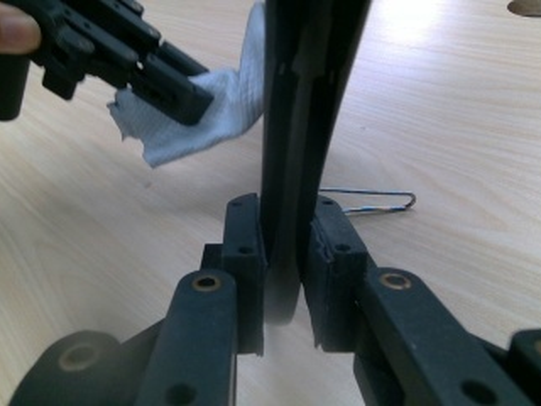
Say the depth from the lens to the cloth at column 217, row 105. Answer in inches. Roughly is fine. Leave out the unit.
8
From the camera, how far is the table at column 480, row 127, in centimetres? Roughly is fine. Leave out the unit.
26
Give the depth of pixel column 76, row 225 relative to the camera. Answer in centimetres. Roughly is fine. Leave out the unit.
24
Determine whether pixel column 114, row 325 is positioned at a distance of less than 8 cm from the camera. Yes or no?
No.
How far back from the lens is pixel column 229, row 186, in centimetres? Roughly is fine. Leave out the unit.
25
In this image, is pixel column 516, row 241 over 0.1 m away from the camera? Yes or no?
Yes.
